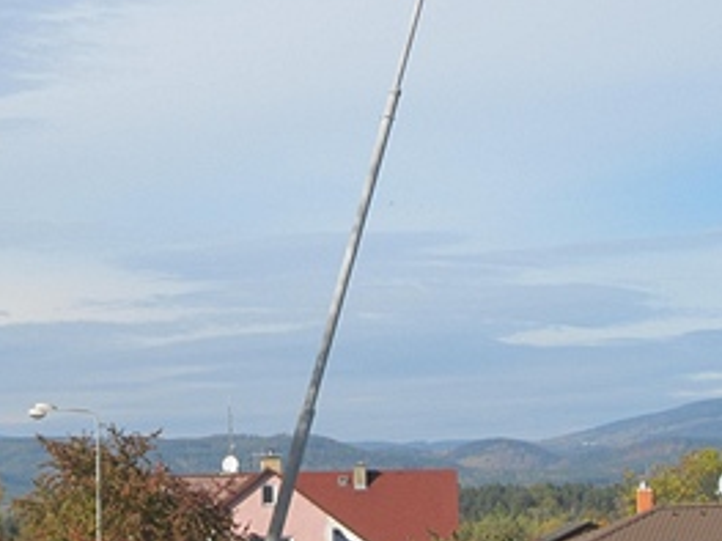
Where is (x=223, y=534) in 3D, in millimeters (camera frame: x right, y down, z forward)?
(-3494, 6727, 52690)

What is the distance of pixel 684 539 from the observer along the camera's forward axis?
192 feet

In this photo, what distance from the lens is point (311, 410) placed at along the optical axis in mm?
21030

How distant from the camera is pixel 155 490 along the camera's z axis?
174ft

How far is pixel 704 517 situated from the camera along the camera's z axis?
60466 mm

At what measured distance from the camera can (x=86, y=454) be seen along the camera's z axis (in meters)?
54.6

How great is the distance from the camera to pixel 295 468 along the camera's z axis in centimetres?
2060

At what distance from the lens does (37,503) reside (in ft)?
185

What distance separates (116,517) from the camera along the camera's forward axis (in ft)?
172

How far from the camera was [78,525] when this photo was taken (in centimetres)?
5316
